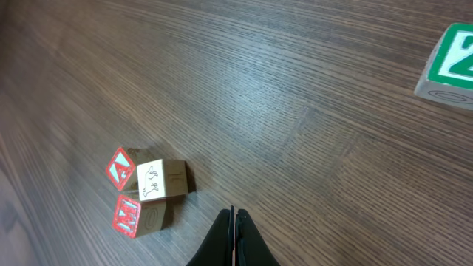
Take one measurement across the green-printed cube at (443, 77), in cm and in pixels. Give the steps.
True span ≈ 3.7 cm
Edges: (443, 34), (443, 103)
Span in the image = 103 − 34 = 69 px
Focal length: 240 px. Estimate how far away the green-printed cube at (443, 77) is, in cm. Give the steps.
Distance = focal length × true span / span in the image = 240 × 3.7 / 69 = 12.9 cm
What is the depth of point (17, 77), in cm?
40.6
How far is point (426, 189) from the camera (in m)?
0.135
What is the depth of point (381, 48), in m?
0.154
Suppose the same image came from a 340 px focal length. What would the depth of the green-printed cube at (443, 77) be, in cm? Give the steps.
Distance = focal length × true span / span in the image = 340 × 3.7 / 69 = 18.2 cm
